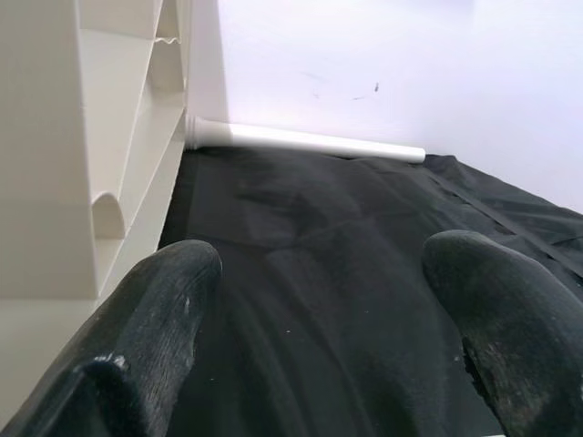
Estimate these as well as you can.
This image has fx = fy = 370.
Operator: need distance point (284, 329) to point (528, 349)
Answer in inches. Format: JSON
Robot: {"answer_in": 7.0}
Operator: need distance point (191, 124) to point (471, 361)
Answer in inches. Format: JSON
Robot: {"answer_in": 20.1}
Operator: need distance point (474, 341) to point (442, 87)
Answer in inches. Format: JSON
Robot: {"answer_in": 24.1}
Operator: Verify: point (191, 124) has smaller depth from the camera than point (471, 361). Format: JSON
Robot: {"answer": false}
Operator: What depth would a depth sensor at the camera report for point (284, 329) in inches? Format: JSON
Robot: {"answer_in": 9.0}
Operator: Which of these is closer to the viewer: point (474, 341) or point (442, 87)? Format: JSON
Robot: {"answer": "point (474, 341)"}
